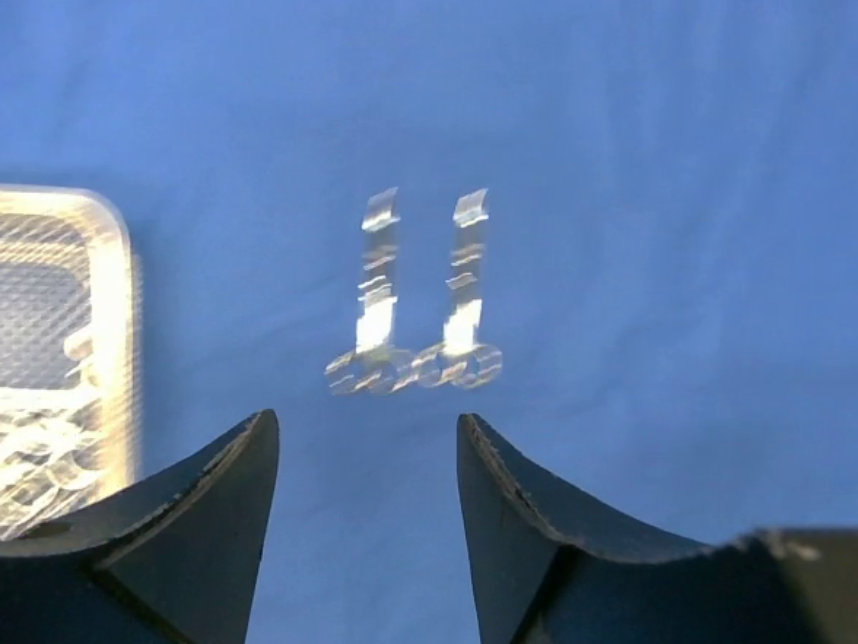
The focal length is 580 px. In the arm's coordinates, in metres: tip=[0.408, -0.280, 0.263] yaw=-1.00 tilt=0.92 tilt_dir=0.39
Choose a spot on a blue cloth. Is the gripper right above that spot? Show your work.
Blue cloth: at (661, 146)
Spot straight below the gripper: (300, 385)
Error right in the image ≈ 0.268 m
Error up in the image ≈ 0.182 m
Image right, in the arm's axes = (cos(yaw), sin(yaw)) = (cos(-1.00), sin(-1.00)) = (0.540, -0.841)
Image up, in the arm's axes = (-sin(yaw), cos(yaw)) = (0.841, 0.540)
Move = error right × image right + error up × image up = 0.268 × (0.540, -0.841) + 0.182 × (0.841, 0.540) = (0.298, -0.127) m
Target = tip + move = (0.408, -0.280) + (0.298, -0.127) = (0.706, -0.407) m
Distance to move = √(0.298² + (-0.127)²) = 0.324 m
Lined up (within 0.02 m)? 0.324 ≥ 0.02, so no
